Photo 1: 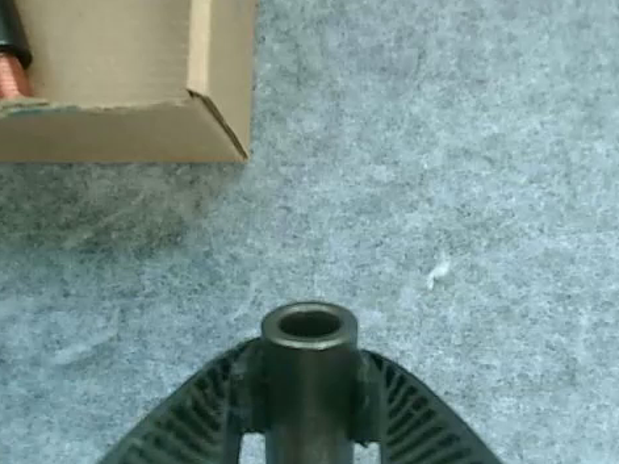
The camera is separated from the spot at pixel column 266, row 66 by 7.6 inches.
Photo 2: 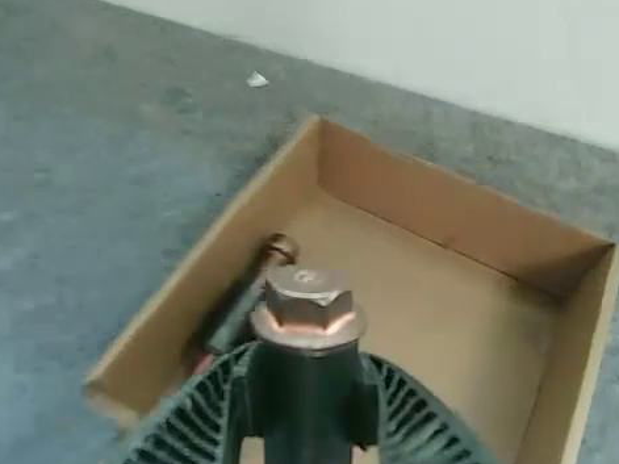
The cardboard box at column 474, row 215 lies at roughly 11.2 inches from the camera.
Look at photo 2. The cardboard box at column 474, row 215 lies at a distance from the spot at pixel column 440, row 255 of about 1.2 inches.
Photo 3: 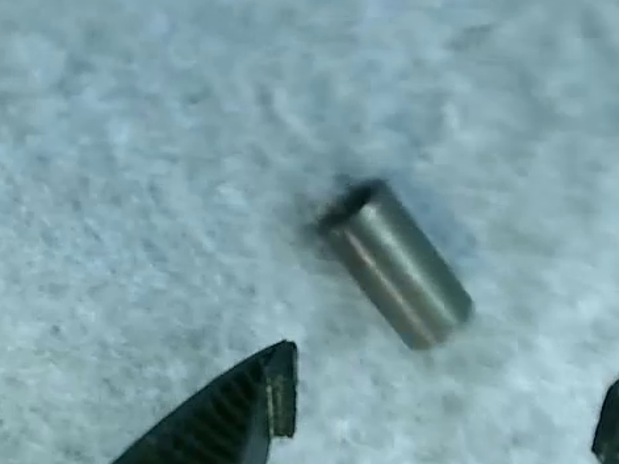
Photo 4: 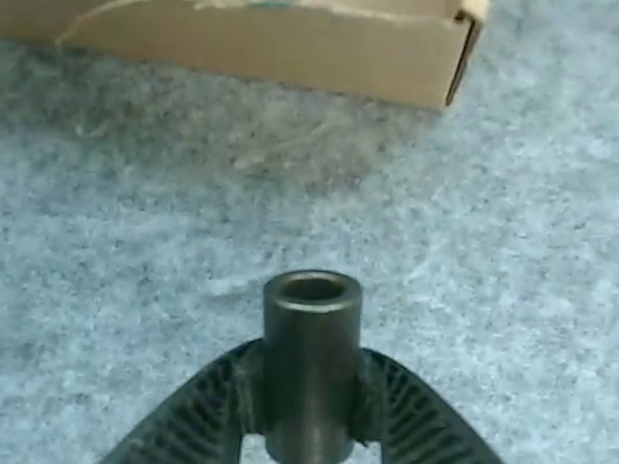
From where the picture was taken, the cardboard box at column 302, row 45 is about 5.4 inches away.
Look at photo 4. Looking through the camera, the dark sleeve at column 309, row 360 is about 4.3 inches away.
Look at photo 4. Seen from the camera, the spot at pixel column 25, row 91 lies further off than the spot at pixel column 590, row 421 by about 1.2 inches.
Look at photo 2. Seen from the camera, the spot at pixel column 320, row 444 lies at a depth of 4.5 inches.
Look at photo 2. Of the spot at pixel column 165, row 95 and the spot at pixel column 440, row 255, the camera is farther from the spot at pixel column 165, row 95.
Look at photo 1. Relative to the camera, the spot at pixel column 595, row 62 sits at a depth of 7.2 inches.
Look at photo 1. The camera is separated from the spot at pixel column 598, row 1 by 7.3 inches.
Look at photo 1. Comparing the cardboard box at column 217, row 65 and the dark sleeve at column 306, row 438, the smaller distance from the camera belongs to the dark sleeve.
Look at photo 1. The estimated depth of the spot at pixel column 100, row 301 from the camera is 7.3 inches.
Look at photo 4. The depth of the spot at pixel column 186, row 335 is 6.5 inches.
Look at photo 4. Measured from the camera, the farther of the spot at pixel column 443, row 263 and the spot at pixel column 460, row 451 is the spot at pixel column 443, row 263.
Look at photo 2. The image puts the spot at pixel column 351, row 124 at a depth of 14.5 inches.
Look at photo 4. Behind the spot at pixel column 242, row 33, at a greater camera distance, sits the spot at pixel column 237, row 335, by 1.0 inches.
